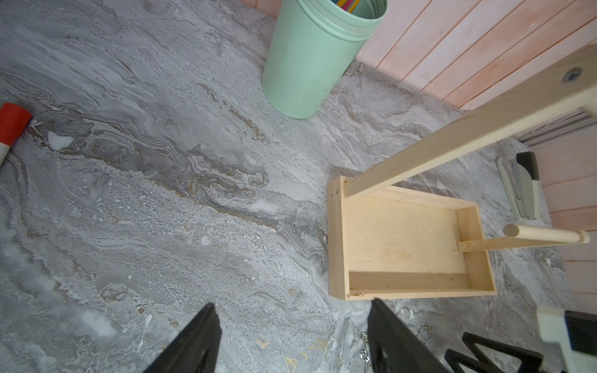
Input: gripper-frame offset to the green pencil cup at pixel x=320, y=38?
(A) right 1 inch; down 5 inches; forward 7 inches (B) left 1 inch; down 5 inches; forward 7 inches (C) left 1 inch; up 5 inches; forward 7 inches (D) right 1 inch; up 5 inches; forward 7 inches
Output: D
